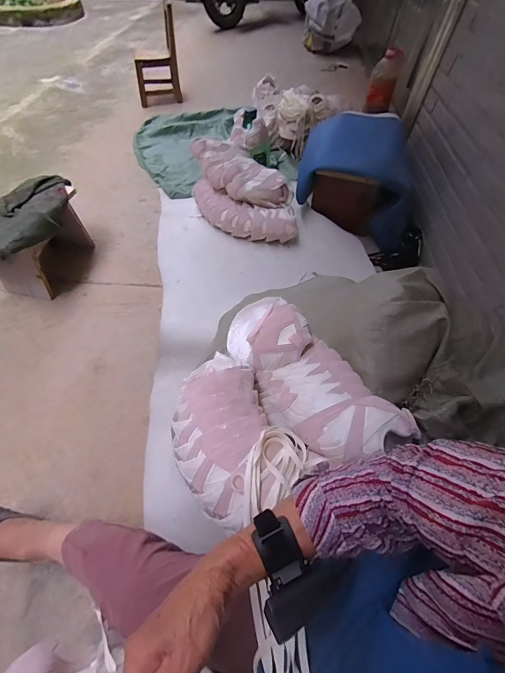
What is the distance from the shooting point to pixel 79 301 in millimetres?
1158

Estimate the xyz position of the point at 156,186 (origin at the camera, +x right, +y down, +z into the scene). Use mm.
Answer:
(-474, -742, 1625)

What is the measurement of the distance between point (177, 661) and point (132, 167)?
1.996 m

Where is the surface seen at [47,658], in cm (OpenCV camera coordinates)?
(-20.2, 31.8, 32.5)

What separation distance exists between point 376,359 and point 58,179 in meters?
1.210

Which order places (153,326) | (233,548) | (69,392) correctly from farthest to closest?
(153,326), (69,392), (233,548)

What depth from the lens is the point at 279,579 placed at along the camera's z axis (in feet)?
0.982

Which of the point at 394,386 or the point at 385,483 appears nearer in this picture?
the point at 385,483

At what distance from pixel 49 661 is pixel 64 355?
2.710ft

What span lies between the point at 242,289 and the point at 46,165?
1.492 m

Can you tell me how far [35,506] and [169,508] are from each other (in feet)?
0.981

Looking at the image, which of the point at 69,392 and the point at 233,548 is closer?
the point at 233,548

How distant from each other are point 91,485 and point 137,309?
552 millimetres

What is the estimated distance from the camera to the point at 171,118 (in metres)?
2.057

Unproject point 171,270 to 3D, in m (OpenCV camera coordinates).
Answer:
(-0.300, -0.245, 1.221)

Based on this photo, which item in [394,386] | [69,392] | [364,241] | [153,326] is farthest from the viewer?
[364,241]

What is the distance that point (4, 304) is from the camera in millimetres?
1130

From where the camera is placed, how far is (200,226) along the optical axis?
139.2 centimetres

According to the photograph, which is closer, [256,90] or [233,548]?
[233,548]

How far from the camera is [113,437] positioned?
0.854 metres

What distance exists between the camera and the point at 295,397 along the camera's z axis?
53.3cm

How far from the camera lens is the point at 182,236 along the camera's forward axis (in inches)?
53.33

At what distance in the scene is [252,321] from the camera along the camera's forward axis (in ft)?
2.443
